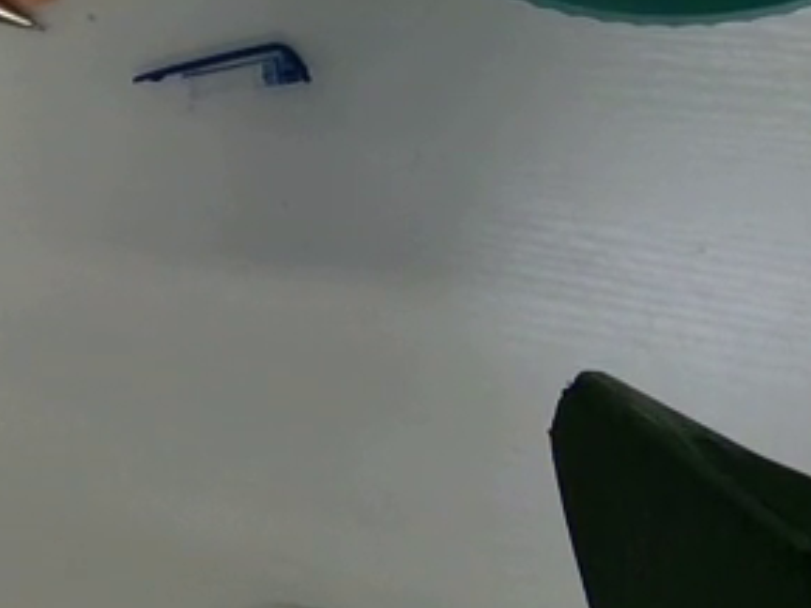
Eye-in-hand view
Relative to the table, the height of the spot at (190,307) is 0.000 m.
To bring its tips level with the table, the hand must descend 0.172 m.
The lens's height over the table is 0.297 m.
